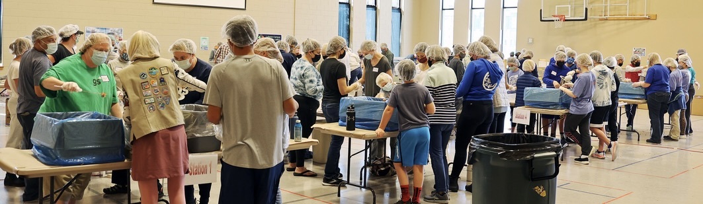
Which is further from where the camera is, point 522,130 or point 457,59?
point 522,130

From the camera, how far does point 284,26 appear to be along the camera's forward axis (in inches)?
591

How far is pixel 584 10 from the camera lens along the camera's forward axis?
53.7 ft

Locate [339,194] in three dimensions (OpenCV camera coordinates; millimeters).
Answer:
(-105, 814, 5531)

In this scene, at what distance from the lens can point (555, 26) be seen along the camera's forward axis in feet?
55.6

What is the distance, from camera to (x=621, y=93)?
10047mm

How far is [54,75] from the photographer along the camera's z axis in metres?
3.83

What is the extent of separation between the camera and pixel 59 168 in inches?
131

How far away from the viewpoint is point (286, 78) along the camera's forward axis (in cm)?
309

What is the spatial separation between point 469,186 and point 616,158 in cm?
318

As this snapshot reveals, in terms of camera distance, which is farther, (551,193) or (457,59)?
(457,59)

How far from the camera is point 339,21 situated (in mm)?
17641

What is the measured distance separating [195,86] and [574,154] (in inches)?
236

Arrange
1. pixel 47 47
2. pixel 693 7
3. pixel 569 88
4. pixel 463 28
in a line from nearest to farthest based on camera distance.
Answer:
pixel 47 47, pixel 569 88, pixel 693 7, pixel 463 28

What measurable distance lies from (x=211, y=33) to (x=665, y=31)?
35.4ft

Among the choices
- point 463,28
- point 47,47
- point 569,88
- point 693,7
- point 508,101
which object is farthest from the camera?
point 463,28

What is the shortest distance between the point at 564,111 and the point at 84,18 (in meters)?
9.05

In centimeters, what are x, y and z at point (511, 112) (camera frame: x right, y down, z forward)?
(242, 16, 950)

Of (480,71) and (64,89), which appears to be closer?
(64,89)

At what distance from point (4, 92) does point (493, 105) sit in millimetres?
8231

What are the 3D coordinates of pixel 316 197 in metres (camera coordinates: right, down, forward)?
(-0.30, 0.83, 5.45)

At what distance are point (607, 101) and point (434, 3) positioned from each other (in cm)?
1288

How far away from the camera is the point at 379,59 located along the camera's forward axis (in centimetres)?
720
